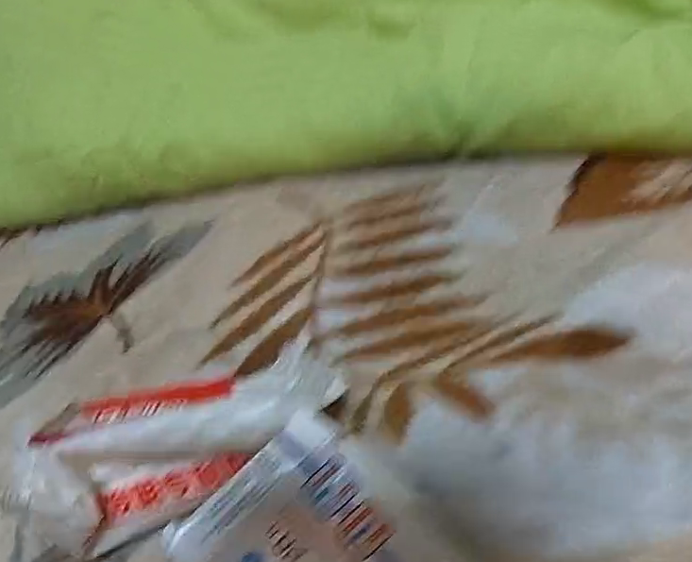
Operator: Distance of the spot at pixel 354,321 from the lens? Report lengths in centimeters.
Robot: 21.4 centimeters.
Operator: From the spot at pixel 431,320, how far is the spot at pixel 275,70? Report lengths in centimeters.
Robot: 19.1 centimeters.
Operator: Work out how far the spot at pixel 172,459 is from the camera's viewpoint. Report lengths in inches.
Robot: 6.0 inches.
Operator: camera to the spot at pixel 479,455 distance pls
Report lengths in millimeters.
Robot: 153 millimeters.
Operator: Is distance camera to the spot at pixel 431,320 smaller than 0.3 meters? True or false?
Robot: True.
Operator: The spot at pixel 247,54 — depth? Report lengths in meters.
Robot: 0.330 meters.
